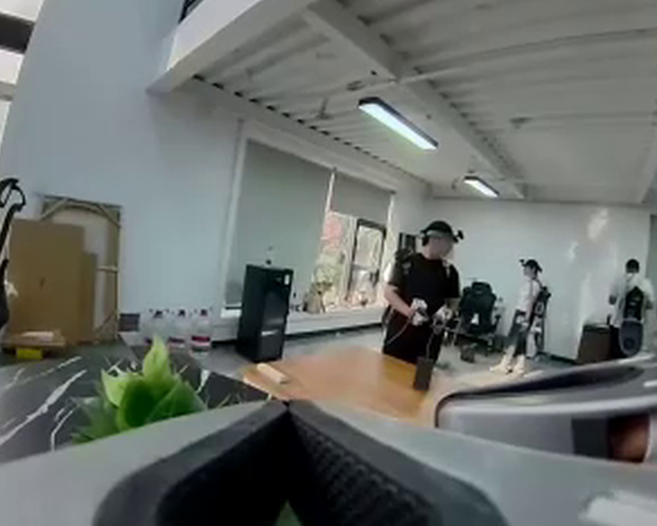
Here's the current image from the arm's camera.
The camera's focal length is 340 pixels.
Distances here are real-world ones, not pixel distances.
Any idea how far point [244, 202] is from point [554, 188]?
~5.02 meters.
is point [466, 86] nearer to camera compared to point [50, 423]
Return a boolean.
False
Depth reading at point [554, 188]?
~5.21 meters.
Estimate the true distance between point [335, 34] and point [333, 55].
~0.62 meters.
Depth reading at point [244, 202]?
~3.83 meters.
Point [335, 34] further away than point [333, 55]? Return a boolean.
False
